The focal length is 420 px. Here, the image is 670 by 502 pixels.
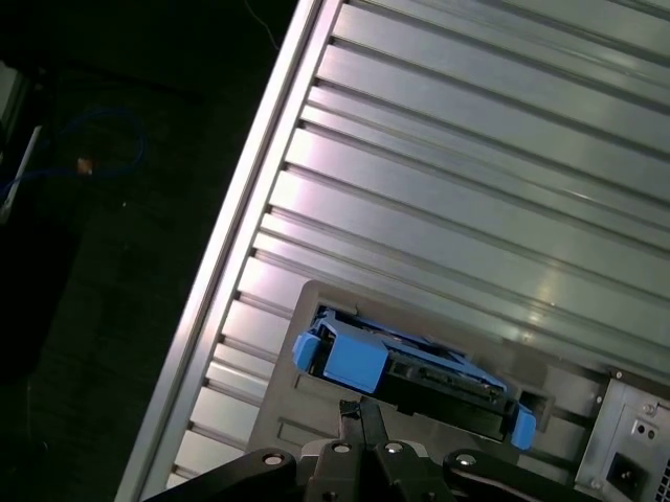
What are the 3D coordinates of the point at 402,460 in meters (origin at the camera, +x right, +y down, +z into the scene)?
(0.017, 0.052, 0.105)

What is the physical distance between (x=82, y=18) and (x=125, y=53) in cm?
16.4

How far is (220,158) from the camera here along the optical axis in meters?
1.155

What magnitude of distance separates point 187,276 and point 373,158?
91.4 centimetres

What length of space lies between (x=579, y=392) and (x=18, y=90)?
1381mm

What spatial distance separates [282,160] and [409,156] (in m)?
0.110

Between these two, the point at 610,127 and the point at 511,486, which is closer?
the point at 511,486

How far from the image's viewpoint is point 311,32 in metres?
0.362

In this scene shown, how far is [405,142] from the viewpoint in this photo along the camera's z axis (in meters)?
0.358

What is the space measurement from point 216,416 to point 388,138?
11.09 inches

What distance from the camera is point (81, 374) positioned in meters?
1.145

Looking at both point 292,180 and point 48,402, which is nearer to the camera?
point 292,180

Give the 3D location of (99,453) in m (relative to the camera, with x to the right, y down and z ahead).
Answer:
(-0.656, 0.551, 1.141)

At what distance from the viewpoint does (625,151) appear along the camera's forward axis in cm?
35.5

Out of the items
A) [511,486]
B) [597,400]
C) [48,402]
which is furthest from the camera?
[48,402]

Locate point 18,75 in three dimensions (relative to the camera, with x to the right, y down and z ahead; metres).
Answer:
(-0.824, -0.470, 1.066)

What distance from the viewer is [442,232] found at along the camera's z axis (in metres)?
0.355

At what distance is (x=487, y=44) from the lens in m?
0.357

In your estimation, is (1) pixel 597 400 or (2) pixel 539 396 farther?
(1) pixel 597 400

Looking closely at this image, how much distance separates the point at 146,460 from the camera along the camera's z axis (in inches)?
13.80

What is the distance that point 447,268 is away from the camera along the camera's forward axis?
35.5 centimetres

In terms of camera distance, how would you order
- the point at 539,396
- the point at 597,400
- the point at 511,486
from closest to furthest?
the point at 511,486, the point at 539,396, the point at 597,400

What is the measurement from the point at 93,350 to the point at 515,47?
1.231 meters
